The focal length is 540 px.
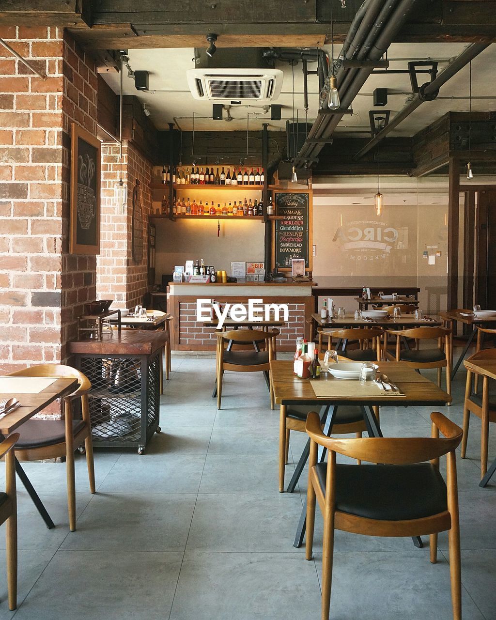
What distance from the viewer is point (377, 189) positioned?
10.2 metres

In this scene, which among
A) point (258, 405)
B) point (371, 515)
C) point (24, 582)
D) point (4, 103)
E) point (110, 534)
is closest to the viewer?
point (371, 515)

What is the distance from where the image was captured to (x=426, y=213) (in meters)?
9.83

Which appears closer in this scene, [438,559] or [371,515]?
[371,515]

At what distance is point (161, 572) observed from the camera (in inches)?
89.6

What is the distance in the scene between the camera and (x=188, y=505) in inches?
114

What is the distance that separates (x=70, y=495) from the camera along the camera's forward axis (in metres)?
2.65

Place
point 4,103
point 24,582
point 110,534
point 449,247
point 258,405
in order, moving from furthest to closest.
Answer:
point 449,247
point 258,405
point 4,103
point 110,534
point 24,582

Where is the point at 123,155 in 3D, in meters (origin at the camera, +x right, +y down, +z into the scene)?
(-1.62, -2.01, 7.02)

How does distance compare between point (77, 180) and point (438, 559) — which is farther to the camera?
point (77, 180)

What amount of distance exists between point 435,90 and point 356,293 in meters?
4.02

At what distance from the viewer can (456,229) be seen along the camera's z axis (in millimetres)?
7992

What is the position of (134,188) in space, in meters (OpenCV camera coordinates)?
(-1.56, -1.67, 7.40)

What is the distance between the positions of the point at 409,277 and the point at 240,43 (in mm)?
7676

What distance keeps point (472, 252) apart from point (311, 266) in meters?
2.59

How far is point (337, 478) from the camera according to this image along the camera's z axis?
2139mm

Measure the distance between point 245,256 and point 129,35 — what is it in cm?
572

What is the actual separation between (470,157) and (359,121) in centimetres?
172

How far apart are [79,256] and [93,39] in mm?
1524

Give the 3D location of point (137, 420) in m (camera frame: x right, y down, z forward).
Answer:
(-0.83, 0.83, 4.05)

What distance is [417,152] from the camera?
912cm

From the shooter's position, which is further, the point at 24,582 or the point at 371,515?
the point at 24,582

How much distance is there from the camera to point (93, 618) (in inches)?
77.7
